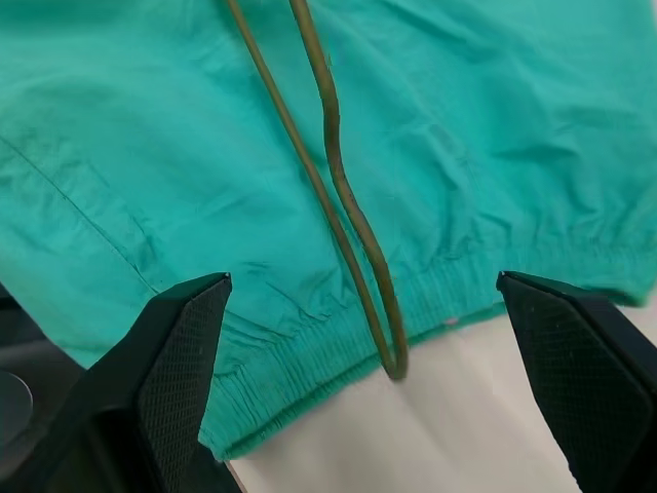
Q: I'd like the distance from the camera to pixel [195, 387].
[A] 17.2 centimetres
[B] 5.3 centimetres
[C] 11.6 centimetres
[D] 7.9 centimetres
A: [D]
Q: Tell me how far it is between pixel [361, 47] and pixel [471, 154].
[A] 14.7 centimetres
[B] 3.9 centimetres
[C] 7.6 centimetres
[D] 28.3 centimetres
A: [C]
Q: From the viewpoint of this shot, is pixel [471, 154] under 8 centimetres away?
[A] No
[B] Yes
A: [A]
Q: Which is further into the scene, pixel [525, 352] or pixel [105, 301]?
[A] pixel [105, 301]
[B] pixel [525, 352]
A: [A]
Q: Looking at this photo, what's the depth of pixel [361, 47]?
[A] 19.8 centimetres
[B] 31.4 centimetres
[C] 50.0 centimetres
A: [A]
